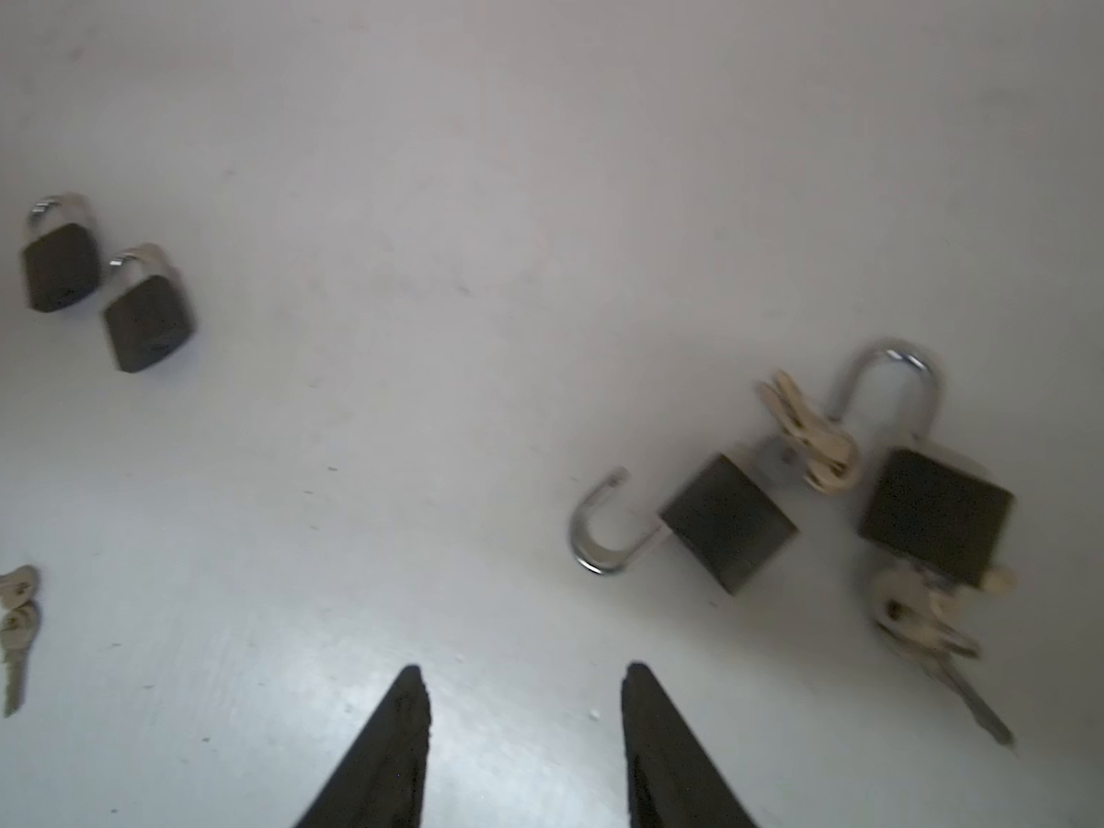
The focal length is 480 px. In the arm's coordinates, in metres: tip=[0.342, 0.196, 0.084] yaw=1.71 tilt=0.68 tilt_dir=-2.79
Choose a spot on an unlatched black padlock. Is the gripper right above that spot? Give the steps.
Unlatched black padlock: pixel (720, 513)
Going straight down, the gripper lands at: (557, 616)
Gap right in the picture ≈ 0.054 m
Gap up in the picture ≈ 0.032 m
Picture right, in the arm's axes = (cos(yaw), sin(yaw)) = (cos(1.71), sin(1.71)) = (-0.139, 0.990)
Picture up, in the arm's axes = (-sin(yaw), cos(yaw)) = (-0.990, -0.139)
Move = gap right × picture right + gap up × picture up = 0.054 × (-0.139, 0.990) + 0.032 × (-0.990, -0.139) = (-0.039, 0.049) m
Target = tip + move = (0.342, 0.196) + (-0.039, 0.049) = (0.303, 0.245) m
Distance to move = √((-0.039)² + 0.049²) = 0.063 m
Lined up (within 0.02 m)? 0.063 ≥ 0.02, so no
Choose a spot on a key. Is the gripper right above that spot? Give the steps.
Key: pixel (19, 627)
Going straight down, the gripper lands at: (557, 616)
Gap right in the picture ≈ -0.231 m
Gap up in the picture ≈ -0.010 m
Picture right, in the arm's axes = (cos(yaw), sin(yaw)) = (cos(1.71), sin(1.71)) = (-0.139, 0.990)
Picture up, in the arm's axes = (-sin(yaw), cos(yaw)) = (-0.990, -0.139)
Move = gap right × picture right + gap up × picture up = -0.231 × (-0.139, 0.990) + (-0.010) × (-0.990, -0.139) = (0.042, -0.227) m
Target = tip + move = (0.342, 0.196) + (0.042, -0.227) = (0.384, -0.031) m
Distance to move = √(0.042² + (-0.227)²) = 0.231 m
Lined up (within 0.02 m)? 0.231 ≥ 0.02, so no
